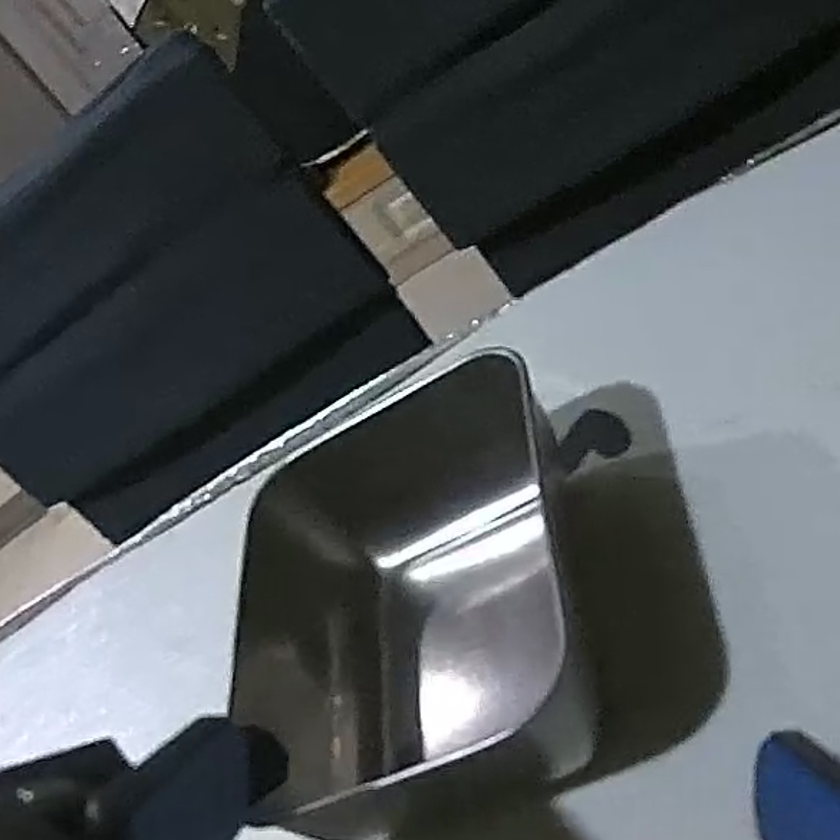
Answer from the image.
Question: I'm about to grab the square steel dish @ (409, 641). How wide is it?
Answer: Around 0.09 meters

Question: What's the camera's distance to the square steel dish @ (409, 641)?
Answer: Around 0.32 meters

